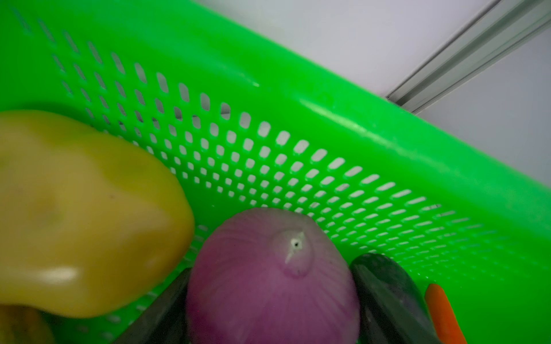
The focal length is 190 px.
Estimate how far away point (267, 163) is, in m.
0.088
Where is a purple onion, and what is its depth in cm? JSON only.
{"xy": [272, 289], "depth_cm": 6.2}
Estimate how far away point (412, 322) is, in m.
0.060
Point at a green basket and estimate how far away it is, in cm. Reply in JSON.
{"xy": [404, 175], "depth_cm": 7.4}
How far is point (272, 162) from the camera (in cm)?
8.6
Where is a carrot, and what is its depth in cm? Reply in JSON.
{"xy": [446, 326], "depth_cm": 12.3}
